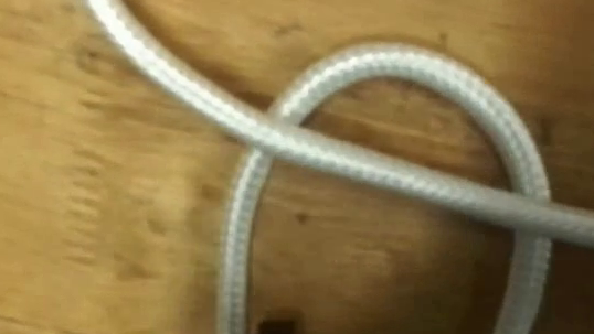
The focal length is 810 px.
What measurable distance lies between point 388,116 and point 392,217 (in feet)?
0.065

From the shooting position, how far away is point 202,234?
16.0 cm

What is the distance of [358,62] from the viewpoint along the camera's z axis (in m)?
0.141

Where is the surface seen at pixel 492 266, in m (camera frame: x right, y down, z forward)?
(0.038, 0.019, 0.153)

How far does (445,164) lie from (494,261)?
2.2 cm

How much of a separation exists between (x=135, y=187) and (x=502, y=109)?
0.232ft

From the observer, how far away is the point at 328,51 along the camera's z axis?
0.144 metres

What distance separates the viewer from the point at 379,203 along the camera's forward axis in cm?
15.2

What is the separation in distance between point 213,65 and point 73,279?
0.055 m

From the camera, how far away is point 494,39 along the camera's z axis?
0.139 m

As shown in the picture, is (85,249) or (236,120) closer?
(236,120)

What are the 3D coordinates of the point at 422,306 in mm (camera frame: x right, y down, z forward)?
(25, 28, 158)

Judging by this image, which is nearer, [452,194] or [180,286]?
[452,194]

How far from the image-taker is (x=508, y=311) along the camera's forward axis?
0.506 ft

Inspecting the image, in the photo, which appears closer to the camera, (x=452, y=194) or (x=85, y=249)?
(x=452, y=194)

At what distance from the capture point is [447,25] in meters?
0.140

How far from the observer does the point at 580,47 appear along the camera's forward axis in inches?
5.39

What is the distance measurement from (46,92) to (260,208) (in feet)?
0.146

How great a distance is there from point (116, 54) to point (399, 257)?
64 mm

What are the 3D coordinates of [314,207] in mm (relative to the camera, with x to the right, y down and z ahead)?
(3, 8, 154)

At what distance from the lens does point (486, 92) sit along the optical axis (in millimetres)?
139
